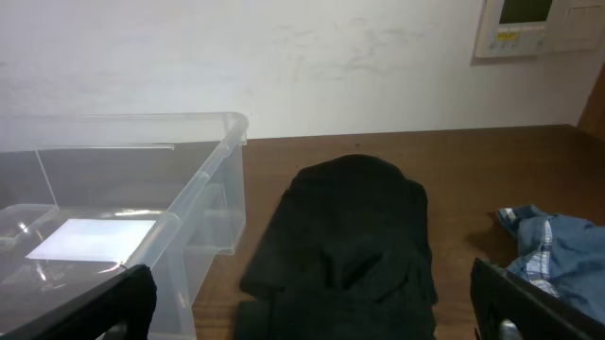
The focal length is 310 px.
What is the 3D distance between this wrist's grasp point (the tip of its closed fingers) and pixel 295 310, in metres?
0.165

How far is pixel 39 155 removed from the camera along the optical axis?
0.392 metres

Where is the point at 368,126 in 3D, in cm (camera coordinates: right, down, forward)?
(14.1, -8.8, 63.2)

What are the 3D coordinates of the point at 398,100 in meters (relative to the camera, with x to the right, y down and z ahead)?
(0.195, -0.135, 0.605)

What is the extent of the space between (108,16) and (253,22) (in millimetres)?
249

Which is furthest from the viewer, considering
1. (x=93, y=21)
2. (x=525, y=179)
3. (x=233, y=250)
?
(x=93, y=21)

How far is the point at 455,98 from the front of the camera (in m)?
0.604

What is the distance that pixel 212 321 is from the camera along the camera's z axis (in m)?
0.272

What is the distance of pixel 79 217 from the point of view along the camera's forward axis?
414mm

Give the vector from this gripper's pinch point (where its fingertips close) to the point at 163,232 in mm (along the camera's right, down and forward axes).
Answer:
(-81, 3, 87)

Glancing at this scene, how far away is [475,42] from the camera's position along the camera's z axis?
553 mm

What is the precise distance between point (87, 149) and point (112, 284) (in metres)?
0.388

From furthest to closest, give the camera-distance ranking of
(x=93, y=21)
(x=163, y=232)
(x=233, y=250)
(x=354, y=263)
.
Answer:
(x=93, y=21), (x=233, y=250), (x=354, y=263), (x=163, y=232)

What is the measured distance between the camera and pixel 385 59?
1.852 ft

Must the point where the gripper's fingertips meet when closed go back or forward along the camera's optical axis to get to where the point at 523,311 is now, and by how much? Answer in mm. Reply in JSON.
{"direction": "back", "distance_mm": 28}

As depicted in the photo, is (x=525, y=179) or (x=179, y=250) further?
(x=525, y=179)

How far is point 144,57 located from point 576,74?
2.676 ft

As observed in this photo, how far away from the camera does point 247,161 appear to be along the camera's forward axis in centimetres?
54.9

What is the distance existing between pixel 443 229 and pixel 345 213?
0.415 ft

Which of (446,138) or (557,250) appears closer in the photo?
(557,250)

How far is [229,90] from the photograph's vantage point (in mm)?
589

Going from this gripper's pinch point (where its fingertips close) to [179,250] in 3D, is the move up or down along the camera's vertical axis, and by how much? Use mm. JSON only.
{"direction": "down", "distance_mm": 26}

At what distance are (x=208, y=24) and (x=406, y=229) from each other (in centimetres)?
46.5

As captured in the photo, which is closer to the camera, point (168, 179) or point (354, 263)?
point (354, 263)

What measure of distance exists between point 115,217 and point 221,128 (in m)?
0.199

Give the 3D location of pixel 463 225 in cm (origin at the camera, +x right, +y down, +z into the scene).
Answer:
(20.1, 6.9, 37.4)

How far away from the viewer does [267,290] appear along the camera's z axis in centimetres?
28.3
